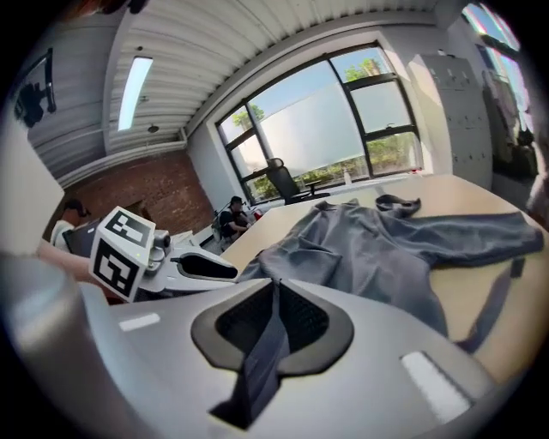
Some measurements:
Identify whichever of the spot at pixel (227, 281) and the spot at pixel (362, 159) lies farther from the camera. the spot at pixel (362, 159)
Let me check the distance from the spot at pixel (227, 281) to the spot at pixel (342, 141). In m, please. 2.33 metres
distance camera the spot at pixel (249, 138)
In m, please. 2.33 metres
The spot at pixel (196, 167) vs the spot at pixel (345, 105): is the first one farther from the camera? yes
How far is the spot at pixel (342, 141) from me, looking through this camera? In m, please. 1.76 metres
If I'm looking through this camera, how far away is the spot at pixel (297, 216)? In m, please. 0.54 metres
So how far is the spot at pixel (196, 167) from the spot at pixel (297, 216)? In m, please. 3.45 metres
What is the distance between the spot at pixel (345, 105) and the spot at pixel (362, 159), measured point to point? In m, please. 0.89 metres
